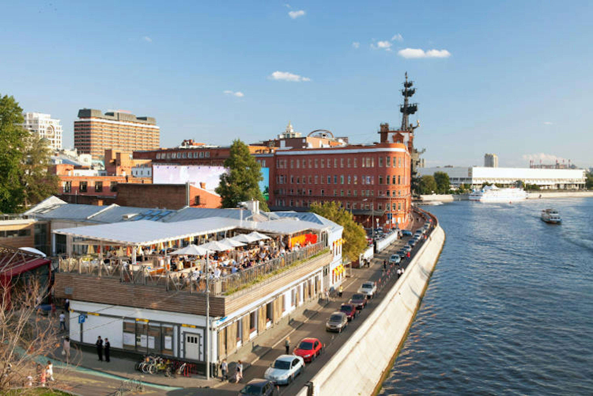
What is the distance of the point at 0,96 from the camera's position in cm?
5281

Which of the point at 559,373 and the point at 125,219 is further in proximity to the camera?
the point at 125,219

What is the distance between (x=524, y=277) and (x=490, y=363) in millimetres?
31154

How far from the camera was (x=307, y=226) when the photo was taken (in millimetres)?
39438

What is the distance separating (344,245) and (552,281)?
27815mm

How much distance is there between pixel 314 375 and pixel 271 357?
5.15 metres

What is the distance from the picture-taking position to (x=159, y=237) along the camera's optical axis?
1083 inches

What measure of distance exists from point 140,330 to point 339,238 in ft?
87.4

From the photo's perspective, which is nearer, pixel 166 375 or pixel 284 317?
pixel 166 375

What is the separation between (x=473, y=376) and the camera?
3209 cm

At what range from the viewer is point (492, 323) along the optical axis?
140 ft

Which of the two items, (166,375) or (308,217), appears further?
(308,217)

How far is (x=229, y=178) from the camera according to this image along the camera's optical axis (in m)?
68.8

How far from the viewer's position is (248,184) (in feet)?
226

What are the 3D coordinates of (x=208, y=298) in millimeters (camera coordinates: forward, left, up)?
(22797, 4343, -4922)

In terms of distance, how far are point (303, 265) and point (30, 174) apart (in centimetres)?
4834

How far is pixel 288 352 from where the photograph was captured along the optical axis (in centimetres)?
2781

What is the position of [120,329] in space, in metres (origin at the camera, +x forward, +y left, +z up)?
(25.69, 9.79, -7.28)

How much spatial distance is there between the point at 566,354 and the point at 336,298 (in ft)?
60.8

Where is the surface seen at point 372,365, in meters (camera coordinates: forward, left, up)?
(29.52, -4.85, -10.70)

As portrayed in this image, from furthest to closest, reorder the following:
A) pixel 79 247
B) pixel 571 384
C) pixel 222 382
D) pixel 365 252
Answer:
pixel 365 252 → pixel 79 247 → pixel 571 384 → pixel 222 382

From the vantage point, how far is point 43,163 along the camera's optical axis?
6531 cm

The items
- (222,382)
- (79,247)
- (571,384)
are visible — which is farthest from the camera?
(79,247)
